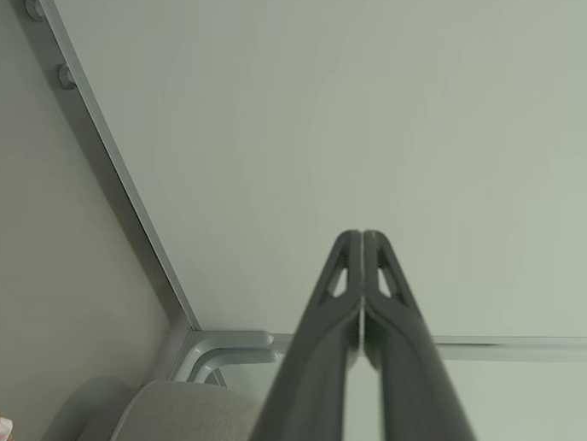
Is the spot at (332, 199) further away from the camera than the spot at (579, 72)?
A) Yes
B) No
A)
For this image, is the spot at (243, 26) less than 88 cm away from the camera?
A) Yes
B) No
A)
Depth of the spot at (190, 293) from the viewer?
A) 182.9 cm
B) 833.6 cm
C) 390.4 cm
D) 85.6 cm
D)
